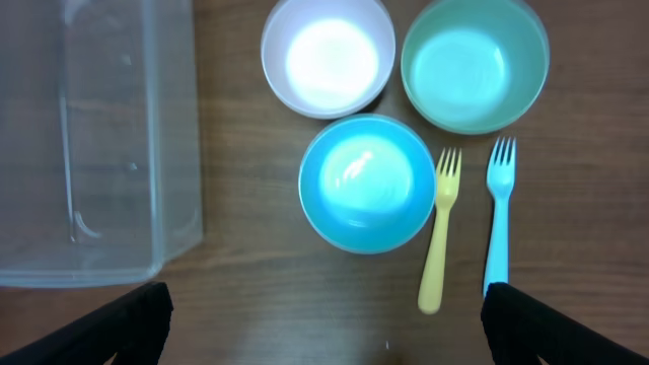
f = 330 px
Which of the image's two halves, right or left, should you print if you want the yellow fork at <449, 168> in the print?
Right.
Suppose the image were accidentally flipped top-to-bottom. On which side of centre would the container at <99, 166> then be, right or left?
Left.
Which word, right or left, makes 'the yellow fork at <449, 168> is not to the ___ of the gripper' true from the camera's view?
Left.
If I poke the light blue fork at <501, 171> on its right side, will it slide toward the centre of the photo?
Yes.
